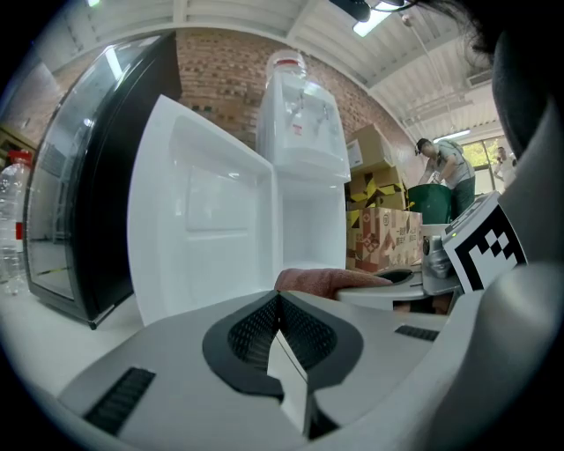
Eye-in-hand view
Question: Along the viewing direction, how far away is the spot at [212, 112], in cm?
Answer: Approximately 59.8 cm.

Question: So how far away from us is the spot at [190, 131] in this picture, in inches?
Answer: Approximately 5.9 in.

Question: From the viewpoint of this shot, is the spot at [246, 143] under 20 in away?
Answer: No.

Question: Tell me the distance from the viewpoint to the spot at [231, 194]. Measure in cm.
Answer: Approximately 25.4 cm.

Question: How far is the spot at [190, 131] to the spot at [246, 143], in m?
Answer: Approximately 0.640 m.

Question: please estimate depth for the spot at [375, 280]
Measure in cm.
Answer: Approximately 12.1 cm.

